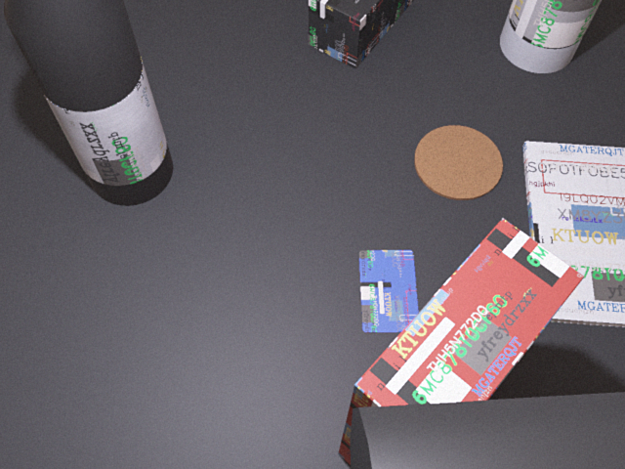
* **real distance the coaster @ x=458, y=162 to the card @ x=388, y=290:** 169mm
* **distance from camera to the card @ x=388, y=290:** 659mm
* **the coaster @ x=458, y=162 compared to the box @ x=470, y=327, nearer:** The box
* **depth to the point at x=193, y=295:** 656mm
